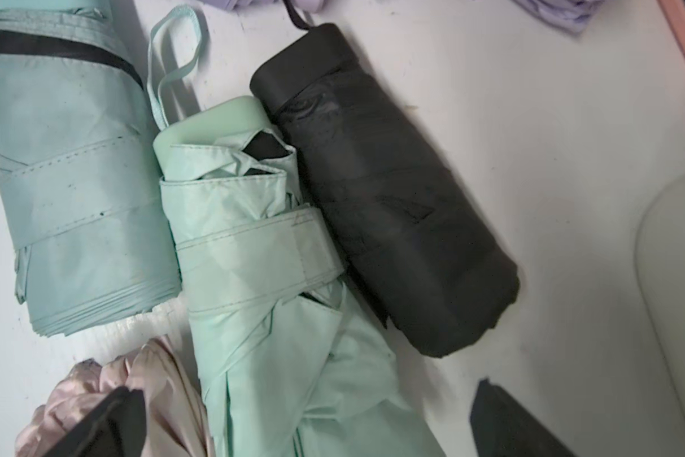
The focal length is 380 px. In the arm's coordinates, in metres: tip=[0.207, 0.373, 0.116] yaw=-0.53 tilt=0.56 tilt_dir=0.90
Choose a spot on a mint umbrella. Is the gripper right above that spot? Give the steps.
Mint umbrella: at (272, 264)
Going straight down, the gripper lands at: (295, 340)
Error right in the picture ~ -0.009 m
Error up in the picture ~ 0.027 m
Picture right, in the arm's axes = (cos(yaw), sin(yaw)) = (cos(-0.53), sin(-0.53)) = (0.863, -0.506)
Picture up, in the arm's axes = (-sin(yaw), cos(yaw)) = (0.506, 0.863)
Move = error right * picture right + error up * picture up = -0.009 * (0.863, -0.506) + 0.027 * (0.506, 0.863) = (0.006, 0.028) m
New position = tip + move = (0.207, 0.373) + (0.006, 0.028) = (0.213, 0.401) m
Length of the move = sqrt(0.006**2 + 0.028**2) = 0.029 m
Lined up (within 0.02 m)? 0.029 >= 0.02, so no
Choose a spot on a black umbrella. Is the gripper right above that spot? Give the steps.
Black umbrella: at (384, 218)
Going straight down, the gripper lands at: (295, 340)
Error right in the picture ~ 0.041 m
Error up in the picture ~ 0.046 m
Picture right, in the arm's axes = (cos(yaw), sin(yaw)) = (cos(-0.53), sin(-0.53)) = (0.863, -0.506)
Picture up, in the arm's axes = (-sin(yaw), cos(yaw)) = (0.506, 0.863)
Move = error right * picture right + error up * picture up = 0.041 * (0.863, -0.506) + 0.046 * (0.506, 0.863) = (0.059, 0.019) m
New position = tip + move = (0.207, 0.373) + (0.059, 0.019) = (0.266, 0.392) m
Length of the move = sqrt(0.059**2 + 0.019**2) = 0.062 m
Lined up (within 0.02 m)? 0.062 >= 0.02, so no
